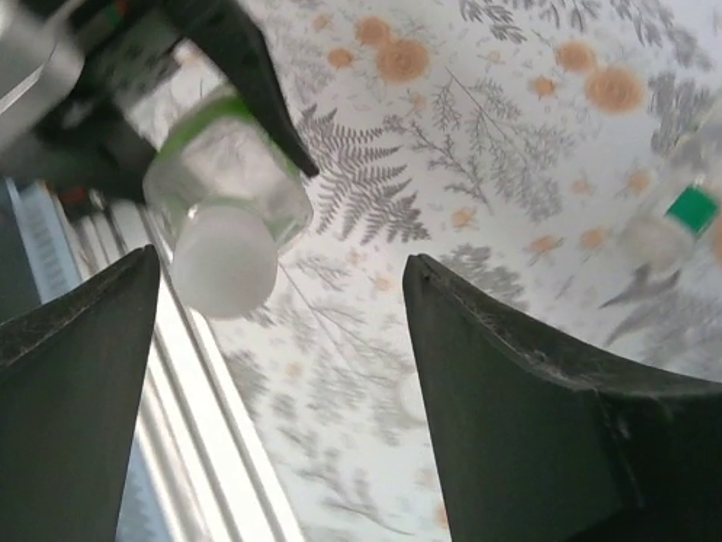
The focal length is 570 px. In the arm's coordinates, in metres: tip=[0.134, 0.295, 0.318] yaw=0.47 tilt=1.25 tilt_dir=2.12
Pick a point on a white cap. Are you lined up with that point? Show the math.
White cap: at (224, 259)
Where the gripper would land if lowered straight down: (372, 364)
Gap right in the picture ~ -0.021 m
Gap up in the picture ~ 0.007 m
Picture right, in the arm's axes = (cos(yaw), sin(yaw)) = (cos(0.47), sin(0.47)) = (0.892, 0.453)
Picture up, in the arm's axes = (-sin(yaw), cos(yaw)) = (-0.453, 0.892)
Move = gap right * picture right + gap up * picture up = -0.021 * (0.892, 0.453) + 0.007 * (-0.453, 0.892) = (-0.022, -0.003) m
Target = tip + move = (0.134, 0.295) + (-0.022, -0.003) = (0.112, 0.292) m
Distance to move = sqrt((-0.022)**2 + (-0.003)**2) = 0.022 m
Lined up (within 0.02 m)? 0.022 >= 0.02, so no
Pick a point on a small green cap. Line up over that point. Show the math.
Small green cap: at (696, 208)
Where the gripper would land if lowered straight down: (372, 364)
Gap right in the picture ~ 0.222 m
Gap up in the picture ~ 0.093 m
Picture right, in the arm's axes = (cos(yaw), sin(yaw)) = (cos(0.47), sin(0.47)) = (0.892, 0.453)
Picture up, in the arm's axes = (-sin(yaw), cos(yaw)) = (-0.453, 0.892)
Move = gap right * picture right + gap up * picture up = 0.222 * (0.892, 0.453) + 0.093 * (-0.453, 0.892) = (0.156, 0.184) m
Target = tip + move = (0.134, 0.295) + (0.156, 0.184) = (0.290, 0.479) m
Distance to move = sqrt(0.156**2 + 0.184**2) = 0.241 m
Lined up to begin with (within 0.02 m)? 0.241 >= 0.02, so no
